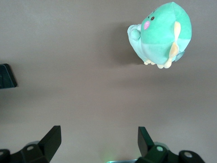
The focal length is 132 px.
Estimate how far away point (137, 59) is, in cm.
45.1
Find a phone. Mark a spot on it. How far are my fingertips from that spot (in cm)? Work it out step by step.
Where the fingertips would meet: pixel (100, 130), depth ≈ 16.4 cm
Phone: pixel (6, 75), depth ≈ 43.8 cm
Ahead = object depth − fingertip depth = 43.8 − 16.4 = 27.4 cm
Right of the fingertips ≈ -33.6 cm
Down from the fingertips ≈ -8.0 cm
Total distance = √(ahead² + right² + down²) = √(27.4² + (-33.6)² + (-8.0)²) = 44.1 cm
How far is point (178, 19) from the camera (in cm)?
24.8
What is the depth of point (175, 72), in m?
0.47
